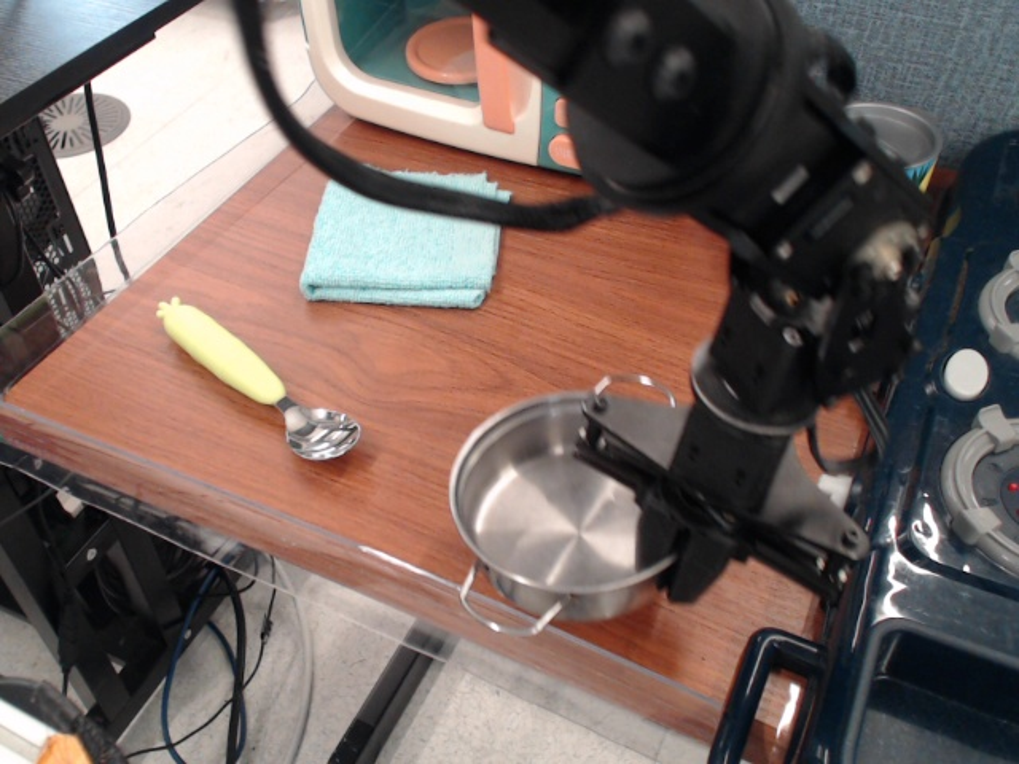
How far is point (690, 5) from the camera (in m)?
0.15
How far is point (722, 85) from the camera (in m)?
0.16
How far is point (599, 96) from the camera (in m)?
0.15
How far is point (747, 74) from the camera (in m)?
0.16
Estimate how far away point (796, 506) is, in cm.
31.8
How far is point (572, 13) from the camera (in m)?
0.14
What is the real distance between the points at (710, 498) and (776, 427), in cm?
4.7
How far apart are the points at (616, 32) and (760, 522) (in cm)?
22.7
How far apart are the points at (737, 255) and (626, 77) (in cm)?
13.2
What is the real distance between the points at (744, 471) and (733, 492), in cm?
1.2
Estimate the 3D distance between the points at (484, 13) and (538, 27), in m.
0.02
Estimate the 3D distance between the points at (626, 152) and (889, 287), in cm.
10.0
